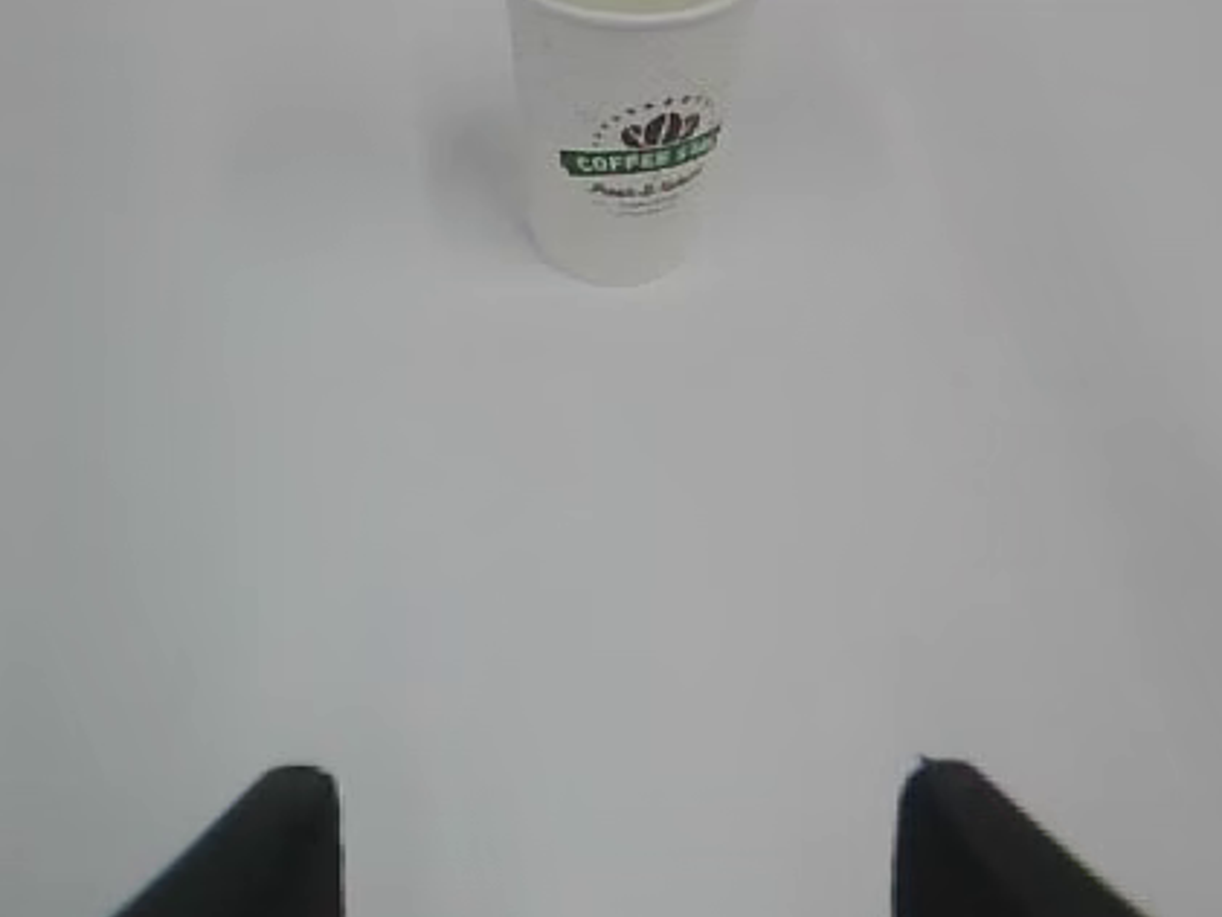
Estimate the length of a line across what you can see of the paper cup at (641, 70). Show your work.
Physical span ≈ 7.1 cm
Opposite edges: (510, 35), (729, 94)
Apparent span = √((729 − 510)² + (94 − 35)²) = 227 px
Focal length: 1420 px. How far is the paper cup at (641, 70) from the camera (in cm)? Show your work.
Distance = focal length × physical span / apparent span = 1420 × 7.1 / 227 = 44.4 cm
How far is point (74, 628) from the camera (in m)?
0.40
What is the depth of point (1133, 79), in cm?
59.9
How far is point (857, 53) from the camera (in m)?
0.60
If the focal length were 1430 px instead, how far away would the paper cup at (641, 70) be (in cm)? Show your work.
Distance = focal length × physical span / apparent span = 1430 × 7.1 / 227 = 44.7 cm
